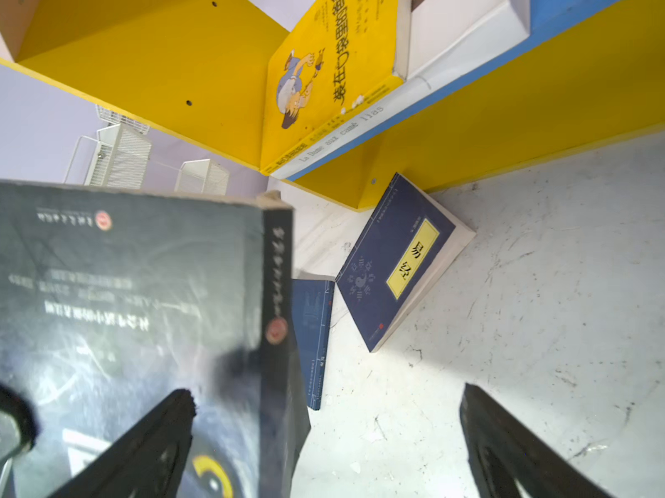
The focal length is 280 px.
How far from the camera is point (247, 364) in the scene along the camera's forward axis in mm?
92

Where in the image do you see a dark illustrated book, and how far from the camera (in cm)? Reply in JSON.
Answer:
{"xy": [113, 302], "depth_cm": 10.1}

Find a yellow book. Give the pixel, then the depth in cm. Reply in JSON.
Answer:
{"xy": [329, 86], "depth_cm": 23.6}

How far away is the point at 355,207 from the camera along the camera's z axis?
0.44m

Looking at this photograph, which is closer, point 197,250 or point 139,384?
point 197,250

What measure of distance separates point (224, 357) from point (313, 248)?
0.46 metres

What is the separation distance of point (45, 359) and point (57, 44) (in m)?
0.27

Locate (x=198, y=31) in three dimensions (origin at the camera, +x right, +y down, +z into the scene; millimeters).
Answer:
(-152, -230, 304)

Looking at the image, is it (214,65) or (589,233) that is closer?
(589,233)

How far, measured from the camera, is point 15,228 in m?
0.10

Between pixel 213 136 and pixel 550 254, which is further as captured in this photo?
pixel 213 136

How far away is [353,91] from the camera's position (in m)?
0.21

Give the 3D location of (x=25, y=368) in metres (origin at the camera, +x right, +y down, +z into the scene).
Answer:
(-0.139, 0.051, 0.123)

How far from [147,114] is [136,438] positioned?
11.60 inches

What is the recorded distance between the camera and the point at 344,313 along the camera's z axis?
0.43 m

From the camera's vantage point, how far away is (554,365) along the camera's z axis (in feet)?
0.75

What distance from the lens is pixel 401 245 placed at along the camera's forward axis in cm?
35.0

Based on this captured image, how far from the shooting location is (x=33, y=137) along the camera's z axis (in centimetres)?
54.8

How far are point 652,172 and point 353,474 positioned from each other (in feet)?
1.32
